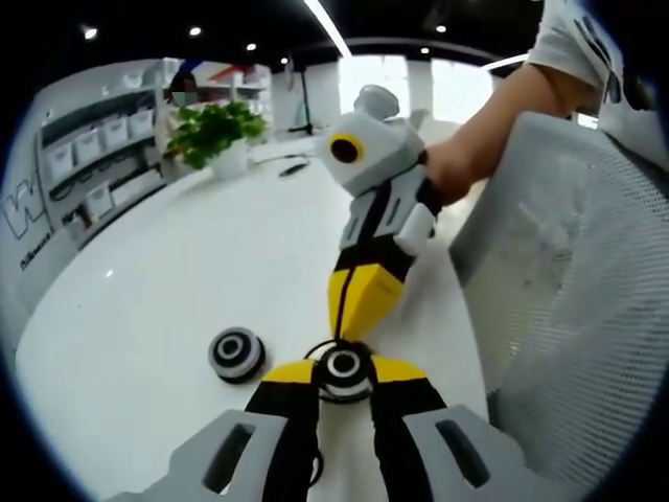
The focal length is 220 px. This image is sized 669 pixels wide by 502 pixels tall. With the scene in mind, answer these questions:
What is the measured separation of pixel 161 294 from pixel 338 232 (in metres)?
0.25

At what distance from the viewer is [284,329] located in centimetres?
16.8

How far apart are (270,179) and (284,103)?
15.018 feet

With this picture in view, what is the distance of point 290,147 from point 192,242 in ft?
3.15

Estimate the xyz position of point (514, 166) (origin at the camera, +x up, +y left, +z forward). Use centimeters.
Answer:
(9.1, -17.8, 16.1)

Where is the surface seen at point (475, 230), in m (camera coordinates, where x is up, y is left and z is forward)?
(0.029, -0.155, 0.221)

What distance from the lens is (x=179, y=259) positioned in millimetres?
268

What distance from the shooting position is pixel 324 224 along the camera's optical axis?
0.31m

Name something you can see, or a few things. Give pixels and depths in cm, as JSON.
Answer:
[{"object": "wheel", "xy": [344, 367], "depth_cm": 11.9}]

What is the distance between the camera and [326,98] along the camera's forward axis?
149.85 inches

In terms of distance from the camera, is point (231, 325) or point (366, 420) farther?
point (231, 325)

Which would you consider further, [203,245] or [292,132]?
[292,132]

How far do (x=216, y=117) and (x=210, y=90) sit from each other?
9.355ft

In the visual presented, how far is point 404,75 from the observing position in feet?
11.19

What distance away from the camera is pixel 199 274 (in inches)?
9.26

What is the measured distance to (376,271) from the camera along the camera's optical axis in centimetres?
12.7

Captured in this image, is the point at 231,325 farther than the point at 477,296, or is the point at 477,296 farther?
the point at 477,296

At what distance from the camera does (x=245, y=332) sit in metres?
0.15
